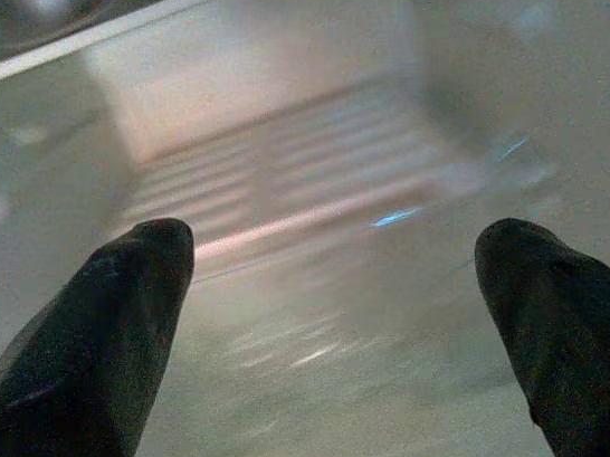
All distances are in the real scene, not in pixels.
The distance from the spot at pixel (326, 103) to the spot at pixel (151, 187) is 20.2 centimeters.
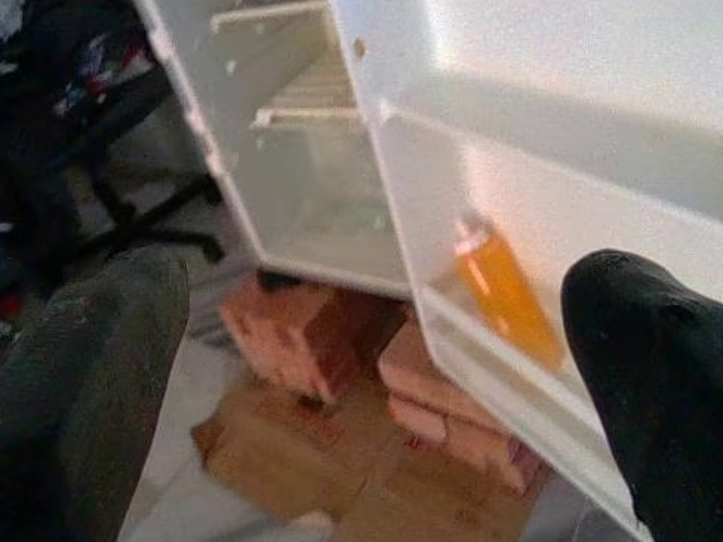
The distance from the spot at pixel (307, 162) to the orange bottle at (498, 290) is 55.1 centimeters.
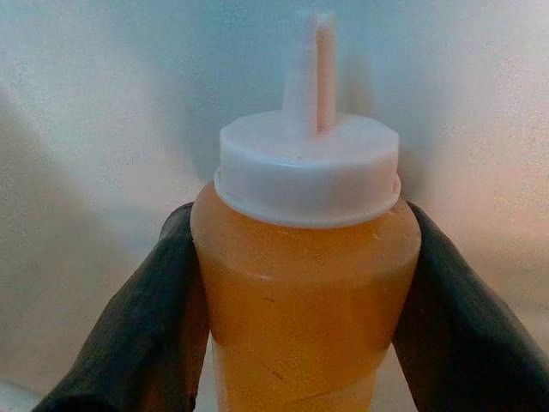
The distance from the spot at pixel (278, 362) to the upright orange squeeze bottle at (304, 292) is 2.0 centimeters.
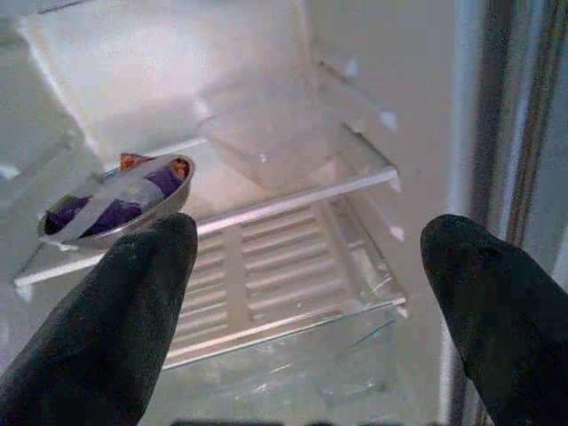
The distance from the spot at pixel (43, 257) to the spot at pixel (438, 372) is 42.1 centimeters.
